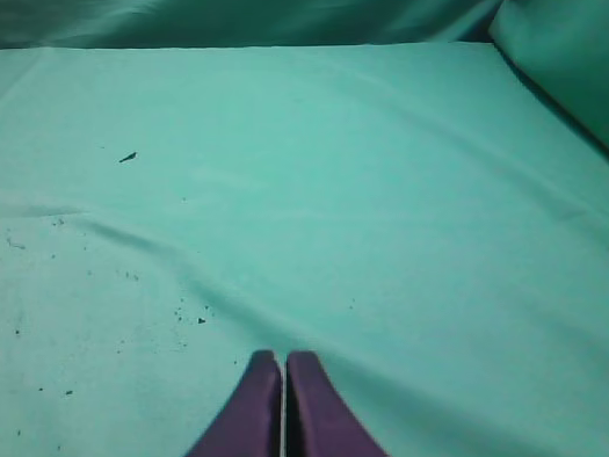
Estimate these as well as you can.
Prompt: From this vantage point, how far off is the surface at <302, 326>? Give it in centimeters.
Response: Approx. 32.4 cm.

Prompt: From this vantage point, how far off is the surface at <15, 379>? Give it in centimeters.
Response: Approx. 29.0 cm.

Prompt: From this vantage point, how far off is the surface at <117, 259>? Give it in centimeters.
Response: Approx. 36.7 cm.

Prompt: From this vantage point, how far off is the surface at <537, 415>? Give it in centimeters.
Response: Approx. 28.2 cm.

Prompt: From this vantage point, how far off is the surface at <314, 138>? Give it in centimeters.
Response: Approx. 50.4 cm.

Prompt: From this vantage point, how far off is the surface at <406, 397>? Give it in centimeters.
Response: Approx. 28.7 cm.

